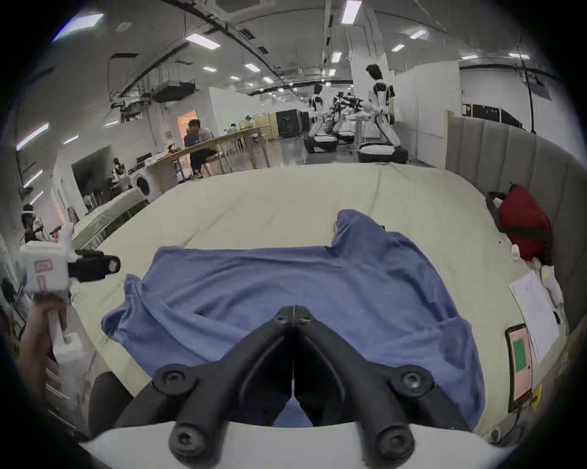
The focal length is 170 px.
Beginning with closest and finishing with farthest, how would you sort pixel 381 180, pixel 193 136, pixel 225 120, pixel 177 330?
pixel 177 330, pixel 381 180, pixel 193 136, pixel 225 120

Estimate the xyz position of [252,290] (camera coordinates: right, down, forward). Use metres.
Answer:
(-0.071, 0.096, 0.288)

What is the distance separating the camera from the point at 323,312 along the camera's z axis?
239 millimetres

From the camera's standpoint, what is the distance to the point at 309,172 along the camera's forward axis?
0.835 metres

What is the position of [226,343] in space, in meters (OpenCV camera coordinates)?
(-0.100, 0.162, 0.213)

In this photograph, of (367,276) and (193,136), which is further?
(193,136)

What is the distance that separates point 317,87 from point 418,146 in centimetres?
230.4

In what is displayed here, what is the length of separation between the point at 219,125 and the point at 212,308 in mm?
7494

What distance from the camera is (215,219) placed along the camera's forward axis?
0.548 metres

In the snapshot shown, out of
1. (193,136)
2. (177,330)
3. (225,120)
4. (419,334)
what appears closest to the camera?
(419,334)

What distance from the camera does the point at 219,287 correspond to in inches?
11.73

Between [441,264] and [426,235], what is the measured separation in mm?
96

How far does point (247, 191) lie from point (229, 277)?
1.606 feet

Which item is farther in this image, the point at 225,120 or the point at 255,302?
the point at 225,120

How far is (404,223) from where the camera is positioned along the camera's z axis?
1.286ft

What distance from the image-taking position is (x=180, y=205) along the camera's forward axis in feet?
2.506

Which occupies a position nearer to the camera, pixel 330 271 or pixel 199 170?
pixel 330 271

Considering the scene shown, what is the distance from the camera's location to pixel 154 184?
2.017m

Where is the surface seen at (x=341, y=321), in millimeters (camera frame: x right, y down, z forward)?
(68, 124, 222)

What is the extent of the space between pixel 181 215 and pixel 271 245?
503 mm

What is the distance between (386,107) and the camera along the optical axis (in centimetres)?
159.0

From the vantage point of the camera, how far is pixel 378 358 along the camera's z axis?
0.169 m

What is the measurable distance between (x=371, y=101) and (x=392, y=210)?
2.233m
